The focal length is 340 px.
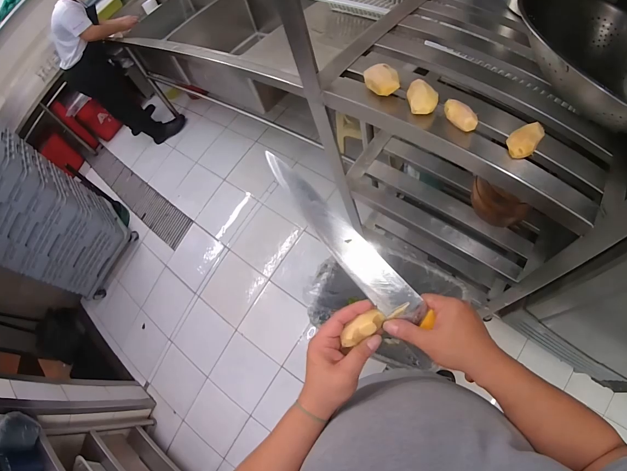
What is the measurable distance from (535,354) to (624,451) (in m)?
0.94

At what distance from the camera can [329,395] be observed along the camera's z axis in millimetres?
375

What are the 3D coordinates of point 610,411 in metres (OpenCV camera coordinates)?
(1.173, 0.704, 0.821)

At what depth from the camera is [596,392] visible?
881mm

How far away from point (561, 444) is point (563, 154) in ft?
1.23

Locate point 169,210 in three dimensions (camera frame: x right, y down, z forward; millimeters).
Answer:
(-800, -150, 1733)

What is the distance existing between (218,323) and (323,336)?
1193 millimetres

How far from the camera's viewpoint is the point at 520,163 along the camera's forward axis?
0.36 meters

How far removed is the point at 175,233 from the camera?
5.551 ft

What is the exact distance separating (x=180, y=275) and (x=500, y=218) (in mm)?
1466

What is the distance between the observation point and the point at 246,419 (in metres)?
1.29

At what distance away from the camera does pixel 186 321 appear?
152.7 cm

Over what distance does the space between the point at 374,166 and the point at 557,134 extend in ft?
1.41

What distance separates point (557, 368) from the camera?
3.178ft

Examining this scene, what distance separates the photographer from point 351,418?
13.68 inches

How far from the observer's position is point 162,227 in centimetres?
172.9

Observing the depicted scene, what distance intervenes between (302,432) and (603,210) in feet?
1.59

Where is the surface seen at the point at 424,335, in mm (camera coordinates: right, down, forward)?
(131, 120, 375)
